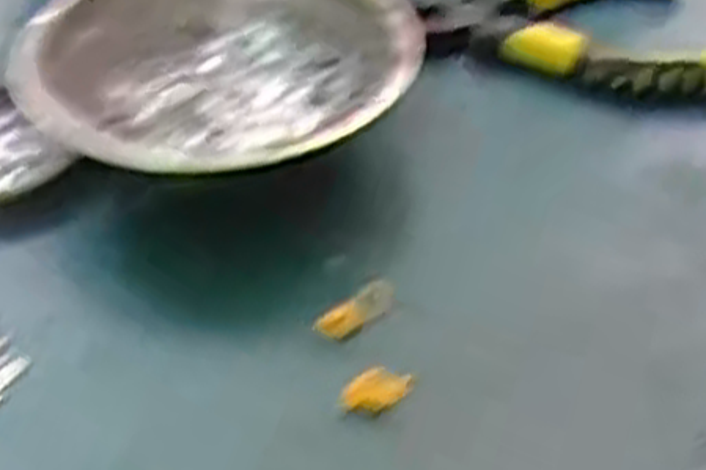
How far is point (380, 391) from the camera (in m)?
0.35
